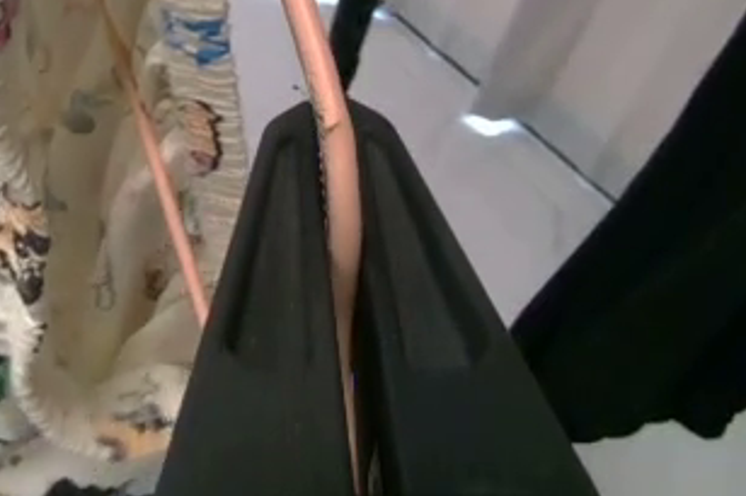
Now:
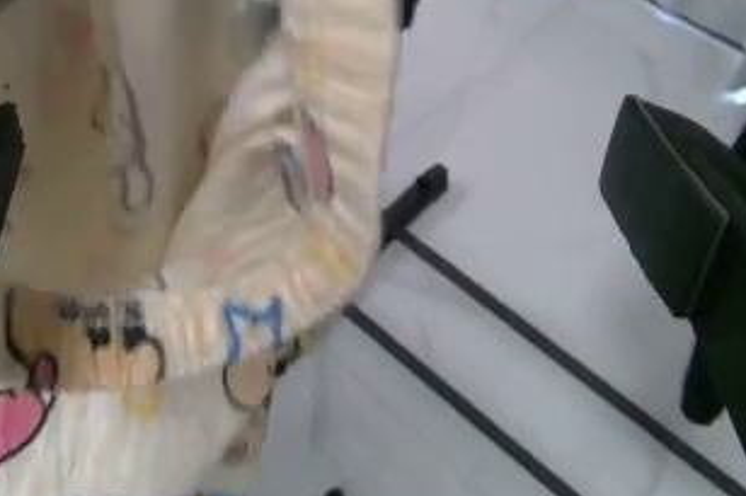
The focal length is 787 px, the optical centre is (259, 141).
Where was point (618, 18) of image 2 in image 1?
[542, 173]
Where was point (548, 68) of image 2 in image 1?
[471, 201]
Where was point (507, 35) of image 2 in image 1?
[442, 164]
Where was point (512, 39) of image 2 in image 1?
[445, 169]
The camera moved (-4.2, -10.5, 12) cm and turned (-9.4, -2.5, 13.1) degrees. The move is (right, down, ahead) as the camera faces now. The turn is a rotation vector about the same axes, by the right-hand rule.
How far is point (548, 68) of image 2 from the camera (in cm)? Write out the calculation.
Same point in image 1: (471, 201)
Lens distortion: small
Without the rotation = (471, 201) rotated by (9.4, 2.5, -13.1) degrees = (503, 18)
Disparity in y = 18 - 68 = -50 px
Pixels from centre = 18 - 141 = -123 px
Depth = (focal length * move down - pixels from centre * move ahead) / disparity = (787 * (-10.5) - (-123) * 12) / (-50) = (-8263.5 - (-1476)) / (-50) = -6787.5 / (-50) = 135.8 cm
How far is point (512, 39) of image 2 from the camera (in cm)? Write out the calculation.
Same point in image 1: (445, 169)
Lens distortion: small
Without the rotation = (445, 169) rotated by (9.4, 2.5, -13.1) degrees = (471, -8)
Disparity in y = -8 - 39 = -47 px
Pixels from centre = -8 - 141 = -149 px
Depth = (focal length * move down - pixels from centre * move ahead) / disparity = (787 * (-10.5) - (-149) * 12) / (-47) = (-8263.5 - (-1788)) / (-47) = -6475.5 / (-47) = 137.8 cm
